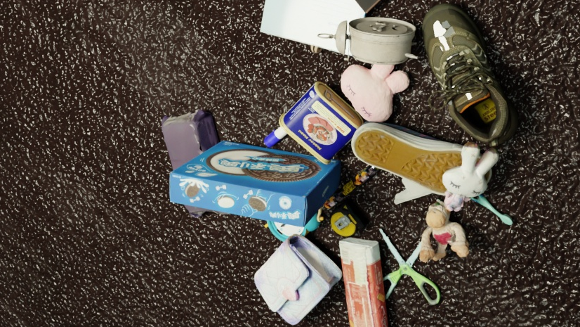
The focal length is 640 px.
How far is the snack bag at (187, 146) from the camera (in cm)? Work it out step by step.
Opposite edges: (183, 114), (209, 210)
True size across the line of sight ~ 18.9 cm
Size in the image = sqrt((209 - 183)**2 + (210 - 114)**2) = 99 px
Depth = focal length * true size / size in the image = 640 * 18.9 / 99 = 122.2 cm
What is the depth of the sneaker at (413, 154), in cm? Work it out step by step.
Opposite edges: (354, 134), (460, 165)
True size across the line of sight ~ 18.2 cm
Size in the image = sqrt((460 - 354)**2 + (165 - 134)**2) = 110 px
Depth = focal length * true size / size in the image = 640 * 18.2 / 110 = 105.9 cm
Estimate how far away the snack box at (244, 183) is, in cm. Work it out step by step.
Opposite edges: (174, 169), (329, 197)
True size across the line of sight ~ 27.0 cm
Size in the image = sqrt((329 - 174)**2 + (197 - 169)**2) = 158 px
Depth = focal length * true size / size in the image = 640 * 27.0 / 158 = 109.4 cm
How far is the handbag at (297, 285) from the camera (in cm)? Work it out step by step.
Opposite edges: (321, 250), (268, 308)
True size across the line of sight ~ 14.7 cm
Size in the image = sqrt((321 - 268)**2 + (308 - 250)**2) = 79 px
Depth = focal length * true size / size in the image = 640 * 14.7 / 79 = 119.1 cm
